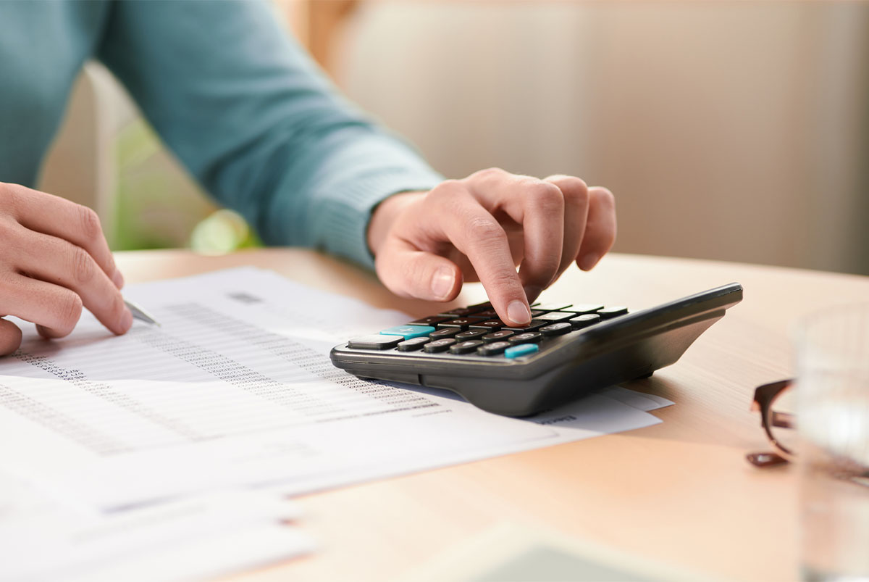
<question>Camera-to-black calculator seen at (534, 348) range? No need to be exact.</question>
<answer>18 inches.</answer>
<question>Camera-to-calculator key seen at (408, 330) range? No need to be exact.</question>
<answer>20 inches.</answer>
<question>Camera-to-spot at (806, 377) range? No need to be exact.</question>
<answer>14 inches.</answer>
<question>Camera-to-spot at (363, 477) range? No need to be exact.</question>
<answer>16 inches.</answer>
